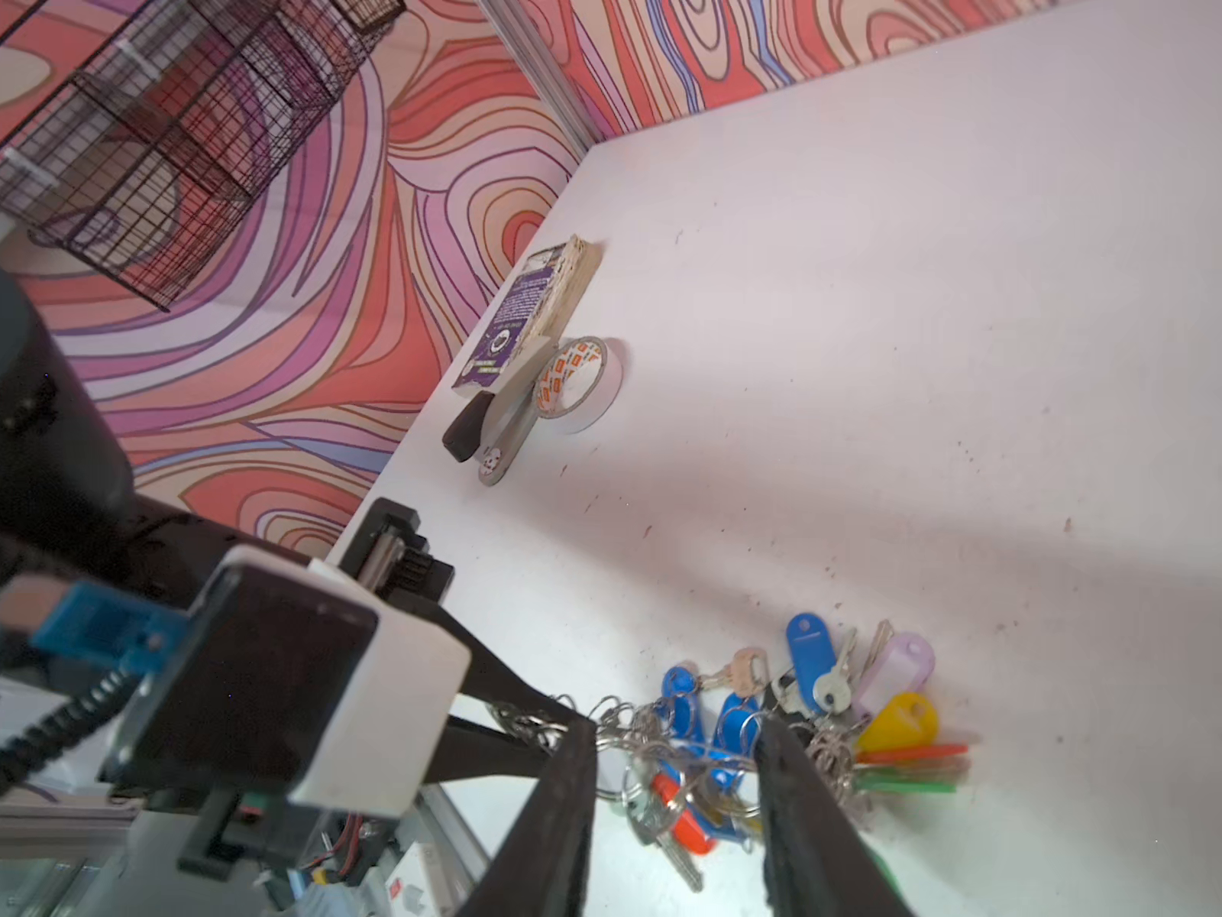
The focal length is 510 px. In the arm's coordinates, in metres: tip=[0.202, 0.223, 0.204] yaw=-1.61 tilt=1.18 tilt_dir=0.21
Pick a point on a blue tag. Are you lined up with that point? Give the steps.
Blue tag: at (813, 654)
Spot straight below the gripper: (890, 816)
Gap right in the picture ~ -0.020 m
Gap up in the picture ~ 0.066 m
Picture right, in the arm's axes = (cos(yaw), sin(yaw)) = (cos(-1.61), sin(-1.61)) = (-0.039, -0.999)
Picture up, in the arm's axes = (-sin(yaw), cos(yaw)) = (0.999, -0.039)
Move = gap right * picture right + gap up * picture up = -0.020 * (-0.039, -0.999) + 0.066 * (0.999, -0.039) = (0.067, 0.017) m
New position = tip + move = (0.202, 0.223) + (0.067, 0.017) = (0.269, 0.240) m
Distance to move = sqrt(0.067**2 + 0.017**2) = 0.069 m
Lined up (within 0.02 m)? 0.069 >= 0.02, so no
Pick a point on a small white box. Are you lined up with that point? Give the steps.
Small white box: at (411, 880)
Spot straight below the gripper: (890, 816)
Gap right in the picture ~ -0.293 m
Gap up in the picture ~ -0.022 m
Picture right, in the arm's axes = (cos(yaw), sin(yaw)) = (cos(-1.61), sin(-1.61)) = (-0.039, -0.999)
Picture up, in the arm's axes = (-sin(yaw), cos(yaw)) = (0.999, -0.039)
Move = gap right * picture right + gap up * picture up = -0.293 * (-0.039, -0.999) + (-0.022) * (0.999, -0.039) = (-0.011, 0.294) m
New position = tip + move = (0.202, 0.223) + (-0.011, 0.294) = (0.191, 0.517) m
Distance to move = sqrt((-0.011)**2 + 0.294**2) = 0.294 m
Lined up (within 0.02 m)? 0.294 >= 0.02, so no
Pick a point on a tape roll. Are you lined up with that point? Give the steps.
Tape roll: at (579, 383)
Spot straight below the gripper: (890, 816)
Gap right in the picture ~ -0.201 m
Gap up in the picture ~ 0.334 m
Picture right, in the arm's axes = (cos(yaw), sin(yaw)) = (cos(-1.61), sin(-1.61)) = (-0.039, -0.999)
Picture up, in the arm's axes = (-sin(yaw), cos(yaw)) = (0.999, -0.039)
Move = gap right * picture right + gap up * picture up = -0.201 * (-0.039, -0.999) + 0.334 * (0.999, -0.039) = (0.342, 0.188) m
New position = tip + move = (0.202, 0.223) + (0.342, 0.188) = (0.544, 0.411) m
Distance to move = sqrt(0.342**2 + 0.188**2) = 0.390 m
Lined up (within 0.02 m)? 0.390 >= 0.02, so no
